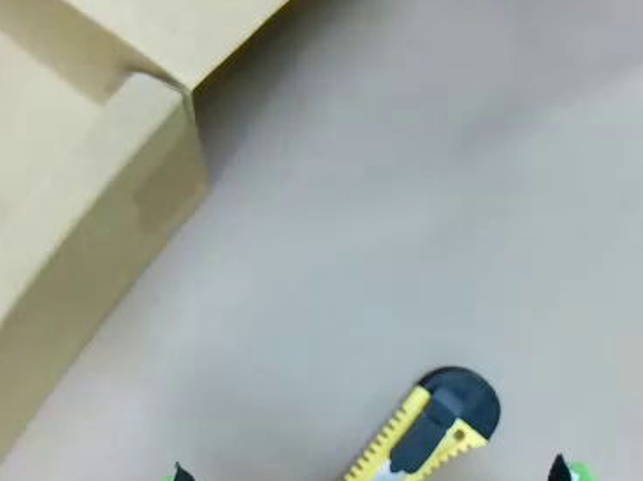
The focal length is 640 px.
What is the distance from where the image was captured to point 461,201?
27.1 cm

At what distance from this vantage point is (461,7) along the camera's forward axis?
0.296 meters

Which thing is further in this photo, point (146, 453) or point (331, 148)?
point (331, 148)

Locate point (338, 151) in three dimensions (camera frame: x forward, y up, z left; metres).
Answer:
(0.272, 0.038, -0.007)

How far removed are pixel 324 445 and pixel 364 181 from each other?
11.0cm

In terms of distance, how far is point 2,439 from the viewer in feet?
0.703

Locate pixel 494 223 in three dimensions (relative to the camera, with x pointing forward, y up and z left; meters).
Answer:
(0.270, 0.008, -0.075)

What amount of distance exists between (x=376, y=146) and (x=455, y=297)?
73 mm

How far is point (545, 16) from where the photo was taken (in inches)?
11.85

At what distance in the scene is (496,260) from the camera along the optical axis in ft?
0.873

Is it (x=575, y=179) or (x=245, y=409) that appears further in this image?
(x=575, y=179)

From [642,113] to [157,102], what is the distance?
240 millimetres

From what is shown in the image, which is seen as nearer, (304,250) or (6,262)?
(6,262)

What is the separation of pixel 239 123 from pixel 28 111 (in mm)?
97

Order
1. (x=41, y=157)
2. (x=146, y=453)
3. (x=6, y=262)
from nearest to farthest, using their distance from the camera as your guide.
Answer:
(x=6, y=262) → (x=146, y=453) → (x=41, y=157)

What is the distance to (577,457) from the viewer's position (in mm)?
248

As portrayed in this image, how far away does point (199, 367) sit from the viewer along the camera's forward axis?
24.5cm

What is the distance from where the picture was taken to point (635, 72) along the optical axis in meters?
0.298

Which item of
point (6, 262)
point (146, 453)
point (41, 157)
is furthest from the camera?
point (41, 157)

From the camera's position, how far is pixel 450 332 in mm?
257

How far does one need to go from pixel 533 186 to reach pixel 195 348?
162 millimetres

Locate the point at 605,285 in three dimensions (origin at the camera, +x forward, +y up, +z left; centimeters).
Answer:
(26.8, -1.9, -12.7)

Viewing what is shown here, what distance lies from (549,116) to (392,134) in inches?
3.05
